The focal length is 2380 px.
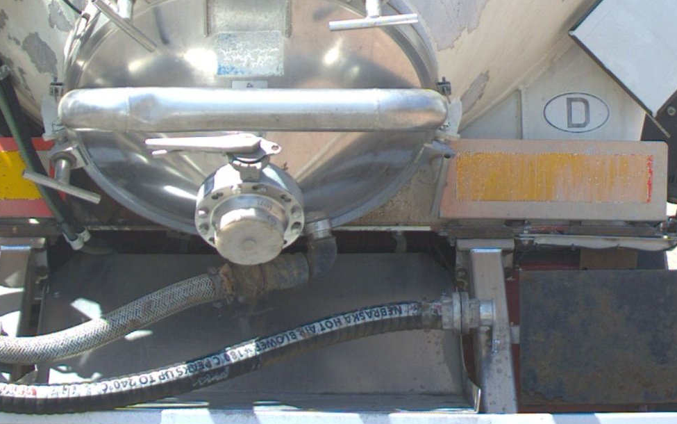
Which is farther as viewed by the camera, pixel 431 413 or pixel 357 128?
pixel 431 413

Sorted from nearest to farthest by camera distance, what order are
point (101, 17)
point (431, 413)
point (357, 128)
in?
point (357, 128) < point (101, 17) < point (431, 413)

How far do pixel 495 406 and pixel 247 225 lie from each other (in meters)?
0.78

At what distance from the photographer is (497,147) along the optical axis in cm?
594

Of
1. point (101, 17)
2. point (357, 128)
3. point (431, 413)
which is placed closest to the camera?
point (357, 128)

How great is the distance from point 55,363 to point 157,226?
0.49 m

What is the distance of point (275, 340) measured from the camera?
5.69 m

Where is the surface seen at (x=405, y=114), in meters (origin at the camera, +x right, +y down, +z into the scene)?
(0.15, -0.22, 5.28)

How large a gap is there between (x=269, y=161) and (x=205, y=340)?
768mm

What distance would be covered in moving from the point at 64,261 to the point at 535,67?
4.10 feet

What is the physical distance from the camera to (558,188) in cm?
577

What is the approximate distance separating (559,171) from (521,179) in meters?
0.10

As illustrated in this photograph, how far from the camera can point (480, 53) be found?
5456 millimetres

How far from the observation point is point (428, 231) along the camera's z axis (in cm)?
589

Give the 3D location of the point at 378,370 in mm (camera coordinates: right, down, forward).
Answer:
(97, 380, 5760)

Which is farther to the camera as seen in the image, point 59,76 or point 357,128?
point 59,76

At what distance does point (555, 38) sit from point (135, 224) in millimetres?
1109

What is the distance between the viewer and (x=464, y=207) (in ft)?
19.1

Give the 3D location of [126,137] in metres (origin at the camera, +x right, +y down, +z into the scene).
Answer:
(-0.49, -0.17, 5.53)

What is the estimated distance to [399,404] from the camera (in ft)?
18.3

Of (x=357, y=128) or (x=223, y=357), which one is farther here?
(x=223, y=357)

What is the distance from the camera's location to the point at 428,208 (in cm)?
590

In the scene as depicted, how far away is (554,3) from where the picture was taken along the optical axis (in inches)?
221
